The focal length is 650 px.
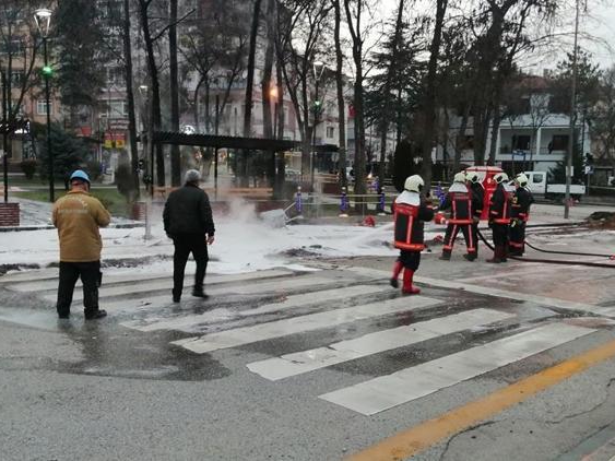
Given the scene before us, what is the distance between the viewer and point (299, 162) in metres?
41.2

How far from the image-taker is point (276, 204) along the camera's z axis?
23.0 metres

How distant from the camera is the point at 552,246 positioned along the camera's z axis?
58.7 feet

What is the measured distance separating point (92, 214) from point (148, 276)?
3.44 metres

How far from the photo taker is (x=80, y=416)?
14.5ft

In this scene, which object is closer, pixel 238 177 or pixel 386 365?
pixel 386 365

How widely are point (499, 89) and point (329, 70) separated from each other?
1784 centimetres

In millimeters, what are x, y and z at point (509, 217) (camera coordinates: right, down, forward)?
(4330, -270, 13939)

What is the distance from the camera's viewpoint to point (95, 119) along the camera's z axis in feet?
209

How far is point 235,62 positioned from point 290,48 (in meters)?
5.76

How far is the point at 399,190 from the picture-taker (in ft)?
134

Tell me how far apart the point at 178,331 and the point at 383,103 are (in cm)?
3807

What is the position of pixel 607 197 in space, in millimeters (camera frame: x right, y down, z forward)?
(23025, -2556, 49954)

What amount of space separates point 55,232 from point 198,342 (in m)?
10.8

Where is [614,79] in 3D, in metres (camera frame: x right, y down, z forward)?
(28.16, -13.89, 59.80)

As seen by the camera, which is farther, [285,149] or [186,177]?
[285,149]

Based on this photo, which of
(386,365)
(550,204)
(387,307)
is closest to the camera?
(386,365)

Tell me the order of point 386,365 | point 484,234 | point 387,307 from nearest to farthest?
point 386,365 < point 387,307 < point 484,234

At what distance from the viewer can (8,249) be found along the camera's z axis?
1330 cm

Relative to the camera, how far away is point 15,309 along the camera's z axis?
7881 mm

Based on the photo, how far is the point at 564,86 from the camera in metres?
54.7

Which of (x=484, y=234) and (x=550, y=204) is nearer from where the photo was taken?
(x=484, y=234)

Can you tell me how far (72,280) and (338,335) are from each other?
3075mm
